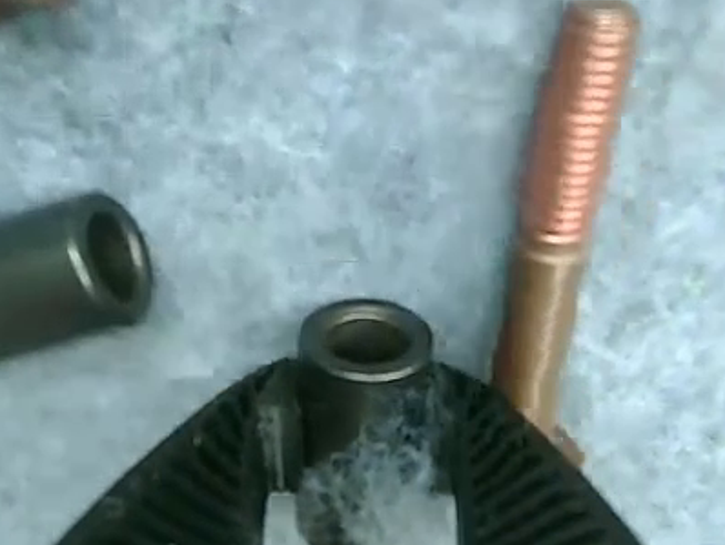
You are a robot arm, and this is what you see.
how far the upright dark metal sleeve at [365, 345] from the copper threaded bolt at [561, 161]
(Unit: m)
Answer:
0.036
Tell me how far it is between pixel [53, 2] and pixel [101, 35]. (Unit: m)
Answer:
0.011
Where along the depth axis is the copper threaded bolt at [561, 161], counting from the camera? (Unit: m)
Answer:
0.093
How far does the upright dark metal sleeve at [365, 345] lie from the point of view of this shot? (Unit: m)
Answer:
0.110
